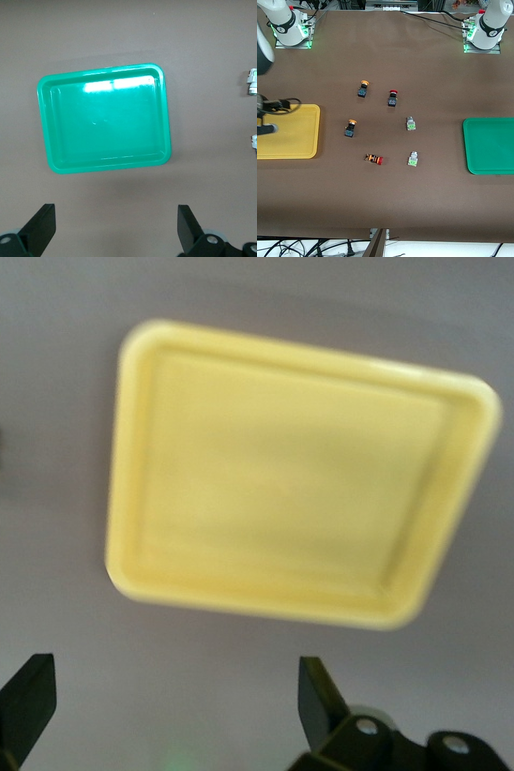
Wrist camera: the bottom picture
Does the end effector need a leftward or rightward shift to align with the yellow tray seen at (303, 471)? Right.
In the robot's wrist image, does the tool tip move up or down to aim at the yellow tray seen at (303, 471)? Up.
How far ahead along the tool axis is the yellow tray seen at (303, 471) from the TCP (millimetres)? ~255mm.
